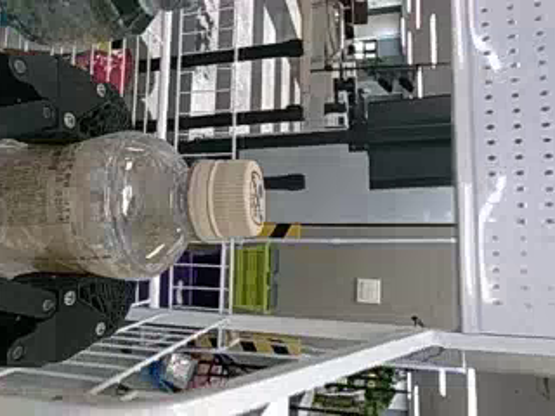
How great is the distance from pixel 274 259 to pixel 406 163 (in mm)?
840

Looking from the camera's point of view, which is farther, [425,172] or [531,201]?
[425,172]

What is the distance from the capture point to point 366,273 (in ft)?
6.607

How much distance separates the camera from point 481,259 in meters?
0.377

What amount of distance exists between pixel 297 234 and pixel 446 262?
30.53 inches

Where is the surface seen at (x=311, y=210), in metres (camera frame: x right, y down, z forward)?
(0.190, 0.015, 2.157)

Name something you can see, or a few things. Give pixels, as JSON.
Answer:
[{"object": "clear bottle", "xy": [130, 207]}]

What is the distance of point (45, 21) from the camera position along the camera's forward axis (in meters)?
0.256

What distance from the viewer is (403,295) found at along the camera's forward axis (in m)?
1.948

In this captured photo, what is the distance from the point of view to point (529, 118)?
380 millimetres

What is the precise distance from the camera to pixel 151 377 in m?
2.026

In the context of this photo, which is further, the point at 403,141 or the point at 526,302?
the point at 403,141

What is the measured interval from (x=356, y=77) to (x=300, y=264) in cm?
751.2

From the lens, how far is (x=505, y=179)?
1.245ft

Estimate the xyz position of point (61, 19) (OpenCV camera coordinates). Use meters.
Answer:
(-0.150, -0.130, 0.255)

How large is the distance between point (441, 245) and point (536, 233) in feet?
5.500

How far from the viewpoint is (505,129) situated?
384 millimetres

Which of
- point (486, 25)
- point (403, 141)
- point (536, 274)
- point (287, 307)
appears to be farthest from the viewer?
point (287, 307)
